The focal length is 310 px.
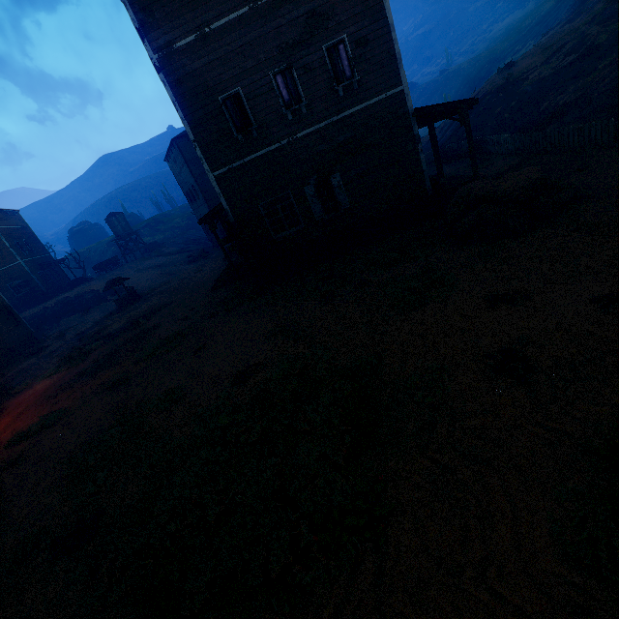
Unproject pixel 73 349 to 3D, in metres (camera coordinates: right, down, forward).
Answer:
(-12.64, 2.15, 16.61)

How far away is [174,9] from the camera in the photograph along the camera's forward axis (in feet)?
33.3

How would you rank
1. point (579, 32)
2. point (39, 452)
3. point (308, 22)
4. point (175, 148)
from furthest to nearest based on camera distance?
point (175, 148)
point (579, 32)
point (308, 22)
point (39, 452)

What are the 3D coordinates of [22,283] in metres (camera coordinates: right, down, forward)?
(-31.42, -2.81, 33.91)

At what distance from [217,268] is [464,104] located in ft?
60.8

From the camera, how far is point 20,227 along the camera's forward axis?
38344 millimetres

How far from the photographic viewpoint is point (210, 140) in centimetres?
1167

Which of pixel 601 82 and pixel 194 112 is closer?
pixel 194 112

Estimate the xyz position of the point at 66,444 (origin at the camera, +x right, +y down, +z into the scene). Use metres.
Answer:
(-6.67, 3.70, 8.49)

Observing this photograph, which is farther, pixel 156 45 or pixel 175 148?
pixel 175 148

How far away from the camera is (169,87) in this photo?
36.0 ft

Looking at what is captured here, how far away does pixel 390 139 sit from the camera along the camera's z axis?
11852 millimetres

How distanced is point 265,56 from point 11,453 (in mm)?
15121

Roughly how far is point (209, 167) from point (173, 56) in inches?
140

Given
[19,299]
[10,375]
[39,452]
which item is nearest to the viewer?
[39,452]

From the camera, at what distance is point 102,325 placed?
22.2m

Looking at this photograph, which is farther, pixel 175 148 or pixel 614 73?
pixel 175 148

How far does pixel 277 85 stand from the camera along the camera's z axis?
1120 cm

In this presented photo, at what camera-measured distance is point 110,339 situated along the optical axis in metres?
17.0

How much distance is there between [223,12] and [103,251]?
191 feet

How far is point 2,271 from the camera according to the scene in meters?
34.5

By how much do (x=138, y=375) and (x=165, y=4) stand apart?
12.4 metres

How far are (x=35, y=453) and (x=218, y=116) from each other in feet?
40.3
